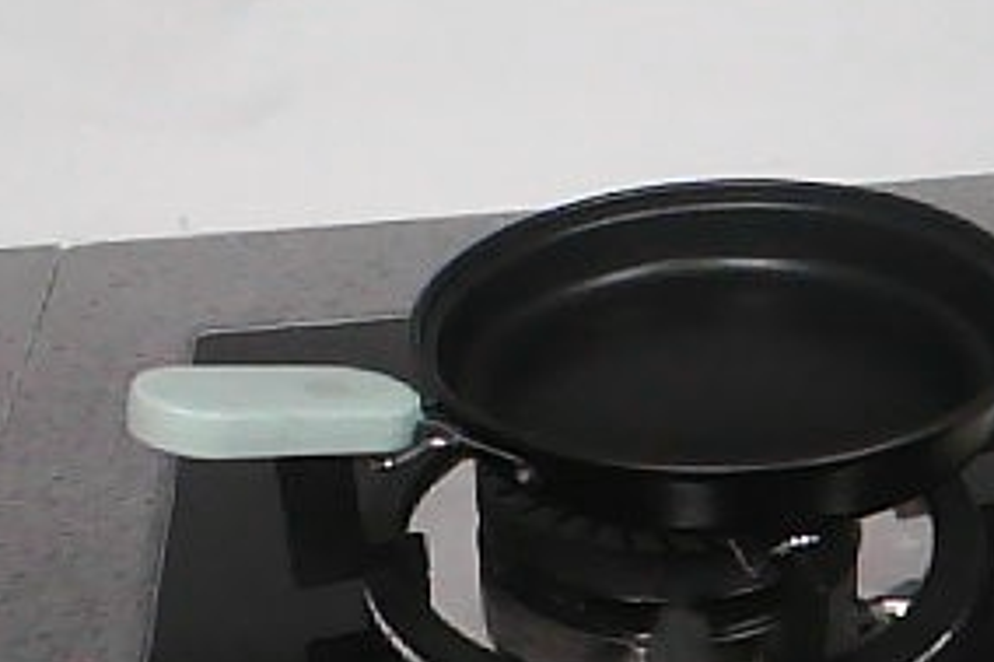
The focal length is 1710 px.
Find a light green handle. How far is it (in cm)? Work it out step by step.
Location: (264, 408)
Edge pixels: (124, 413), (421, 413)
Span in the image = 421 - 124 = 297 px
Actual span ≈ 6.4 cm
Distance = focal length × actual span / span in the image = 1710 × 6.4 / 297 = 36.8 cm
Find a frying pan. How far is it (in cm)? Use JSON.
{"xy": [729, 341], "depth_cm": 50.1}
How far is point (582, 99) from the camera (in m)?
0.714
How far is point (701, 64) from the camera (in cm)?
71.5
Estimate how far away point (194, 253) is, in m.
0.704
